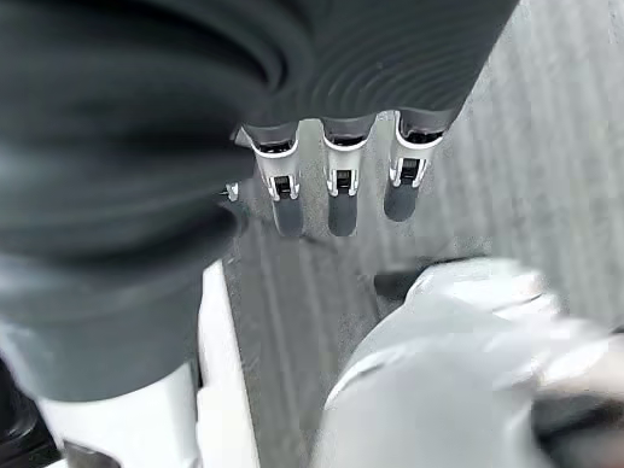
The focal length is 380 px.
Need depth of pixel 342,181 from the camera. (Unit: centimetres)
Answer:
16.9 centimetres, roughly.
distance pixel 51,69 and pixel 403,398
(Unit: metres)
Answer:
roughly 0.219 metres
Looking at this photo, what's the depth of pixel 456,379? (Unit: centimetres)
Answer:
Looks like 22.1 centimetres.
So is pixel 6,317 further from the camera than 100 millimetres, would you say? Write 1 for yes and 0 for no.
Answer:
0
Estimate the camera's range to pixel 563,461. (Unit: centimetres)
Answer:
Approximately 11.8 centimetres.
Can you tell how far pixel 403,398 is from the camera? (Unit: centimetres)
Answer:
Maybe 21.3 centimetres.
